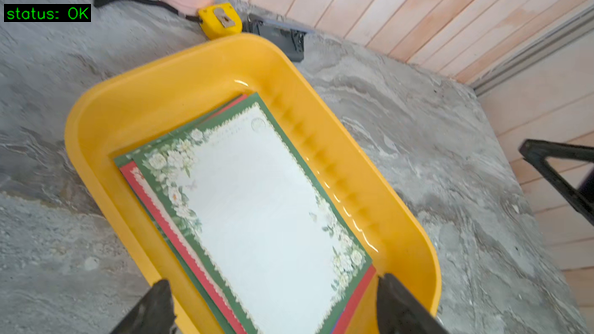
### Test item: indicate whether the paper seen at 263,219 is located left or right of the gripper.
left

